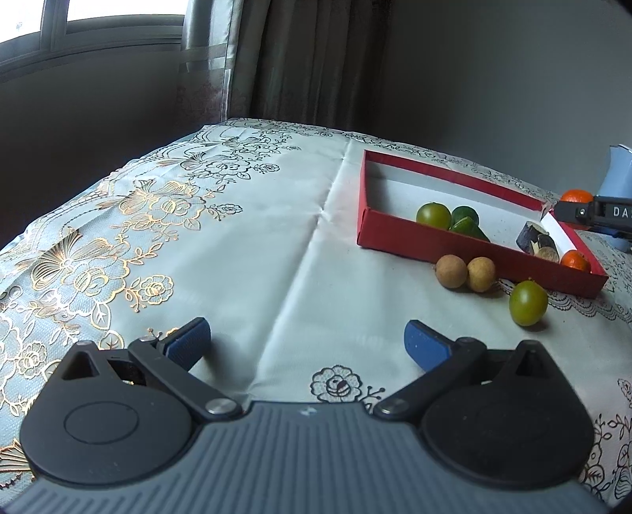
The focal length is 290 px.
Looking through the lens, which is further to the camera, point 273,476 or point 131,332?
point 131,332

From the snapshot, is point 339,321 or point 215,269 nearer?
point 339,321

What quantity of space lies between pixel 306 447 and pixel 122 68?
81.1cm

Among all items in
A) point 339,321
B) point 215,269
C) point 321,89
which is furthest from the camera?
point 321,89

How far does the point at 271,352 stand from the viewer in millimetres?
147

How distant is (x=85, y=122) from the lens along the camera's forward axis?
0.50m

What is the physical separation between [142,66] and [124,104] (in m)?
0.11

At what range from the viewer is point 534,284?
0.568 feet

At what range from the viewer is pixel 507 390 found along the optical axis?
0.184ft

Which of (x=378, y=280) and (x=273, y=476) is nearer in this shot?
(x=273, y=476)

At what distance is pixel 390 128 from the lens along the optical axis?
1224mm

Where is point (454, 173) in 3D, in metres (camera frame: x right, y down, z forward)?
(0.201, -0.106, 0.360)

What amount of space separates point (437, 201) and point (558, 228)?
8.25 inches

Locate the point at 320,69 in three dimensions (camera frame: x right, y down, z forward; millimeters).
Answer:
(39, -570, 802)

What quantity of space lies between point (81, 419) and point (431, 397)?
0.09 m

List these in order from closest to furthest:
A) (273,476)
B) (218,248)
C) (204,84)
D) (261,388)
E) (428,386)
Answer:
(273,476) < (428,386) < (261,388) < (218,248) < (204,84)

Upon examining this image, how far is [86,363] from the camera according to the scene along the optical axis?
7.4cm

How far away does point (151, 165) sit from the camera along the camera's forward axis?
1.113 ft

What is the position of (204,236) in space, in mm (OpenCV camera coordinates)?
(-83, -12, 226)

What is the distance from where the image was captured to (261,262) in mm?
208

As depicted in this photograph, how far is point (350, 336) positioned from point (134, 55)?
78.8 cm

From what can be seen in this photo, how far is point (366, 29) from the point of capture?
919 mm

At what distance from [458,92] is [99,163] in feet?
4.26
